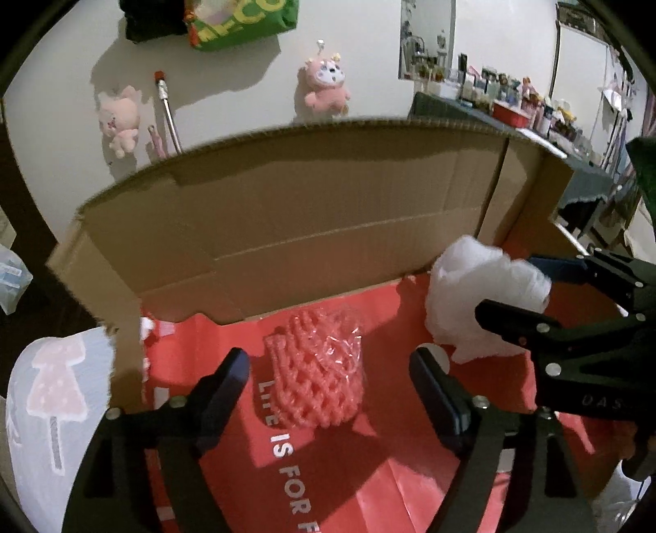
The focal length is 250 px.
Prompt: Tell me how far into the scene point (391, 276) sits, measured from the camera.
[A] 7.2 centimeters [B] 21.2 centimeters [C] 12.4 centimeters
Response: [B]

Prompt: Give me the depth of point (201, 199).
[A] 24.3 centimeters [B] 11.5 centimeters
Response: [B]

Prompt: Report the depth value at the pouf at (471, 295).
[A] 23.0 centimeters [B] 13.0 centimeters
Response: [B]

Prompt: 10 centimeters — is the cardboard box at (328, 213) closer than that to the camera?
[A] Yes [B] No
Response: [B]

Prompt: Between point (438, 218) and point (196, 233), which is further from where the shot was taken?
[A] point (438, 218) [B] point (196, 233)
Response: [A]

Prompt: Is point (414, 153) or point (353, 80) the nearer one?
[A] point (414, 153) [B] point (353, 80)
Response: [A]

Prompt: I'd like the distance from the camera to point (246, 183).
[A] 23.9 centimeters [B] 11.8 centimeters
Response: [B]

